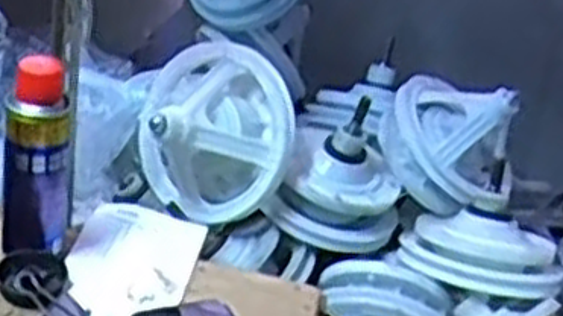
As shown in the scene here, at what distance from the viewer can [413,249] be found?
0.99 m

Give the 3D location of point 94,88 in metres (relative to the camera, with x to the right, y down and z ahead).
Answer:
(-0.199, -0.074, 1.110)

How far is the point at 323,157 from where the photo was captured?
99.1 cm

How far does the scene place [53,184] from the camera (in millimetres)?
831

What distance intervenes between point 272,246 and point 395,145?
152 millimetres

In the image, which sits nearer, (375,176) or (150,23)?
(375,176)

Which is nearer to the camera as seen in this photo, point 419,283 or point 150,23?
point 419,283

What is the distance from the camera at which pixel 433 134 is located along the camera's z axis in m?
1.02

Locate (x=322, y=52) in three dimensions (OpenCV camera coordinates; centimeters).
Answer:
(4.5, -11.7, 116.8)

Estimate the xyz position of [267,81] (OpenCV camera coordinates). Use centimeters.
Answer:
(-1.2, -6.9, 95.1)

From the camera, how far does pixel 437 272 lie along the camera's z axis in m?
0.96

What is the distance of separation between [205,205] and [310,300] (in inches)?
7.06

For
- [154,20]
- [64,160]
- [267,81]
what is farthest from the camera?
[154,20]

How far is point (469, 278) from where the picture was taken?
0.95 meters

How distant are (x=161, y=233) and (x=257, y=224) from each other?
134 mm

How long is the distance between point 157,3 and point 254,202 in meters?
0.51

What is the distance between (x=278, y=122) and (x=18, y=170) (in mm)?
258

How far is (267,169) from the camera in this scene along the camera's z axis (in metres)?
0.95

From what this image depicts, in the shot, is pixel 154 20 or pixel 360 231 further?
pixel 154 20

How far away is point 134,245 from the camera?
0.87m

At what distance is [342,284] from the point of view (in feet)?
3.11

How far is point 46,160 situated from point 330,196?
28.6cm

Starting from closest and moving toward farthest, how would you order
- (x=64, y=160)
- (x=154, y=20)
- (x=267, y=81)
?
(x=64, y=160) < (x=267, y=81) < (x=154, y=20)
